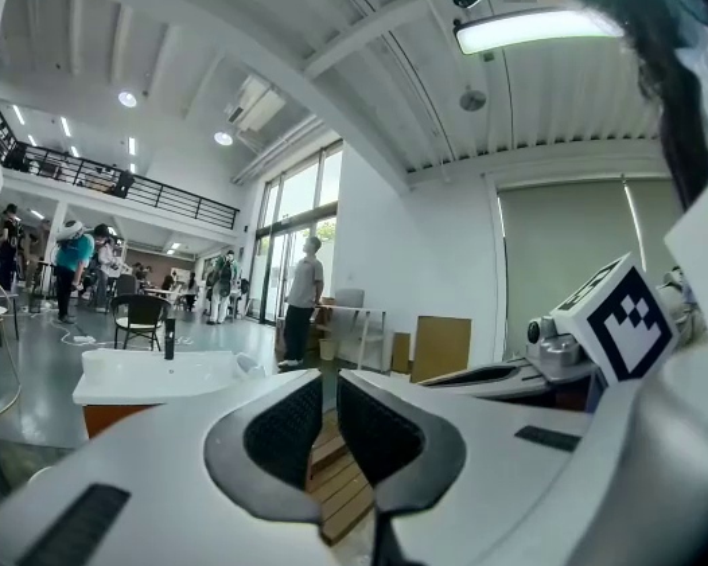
Operator: does the spot at [403, 149] exceed 4 metres in distance from the camera
Return a boolean.
Robot: False
Operator: From this vantage point, how far off is the spot at [255, 311] in m? Round it.
Robot: 5.0 metres.
Operator: How far away from the viewer does the spot at [202, 125] sit in m? Round it.
Robot: 4.0 metres.
Operator: Guess how far the spot at [517, 227] is from the lens. In m, please. Round it.
Robot: 2.0 metres.
